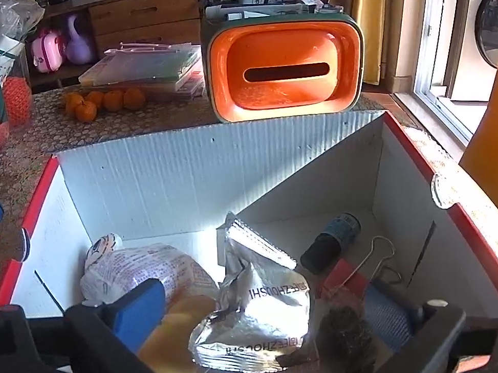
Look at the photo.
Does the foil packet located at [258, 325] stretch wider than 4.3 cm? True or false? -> true
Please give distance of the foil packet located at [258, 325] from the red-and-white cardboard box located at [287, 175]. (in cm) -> 14.6
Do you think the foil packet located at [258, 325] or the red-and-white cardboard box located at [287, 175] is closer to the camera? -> foil packet
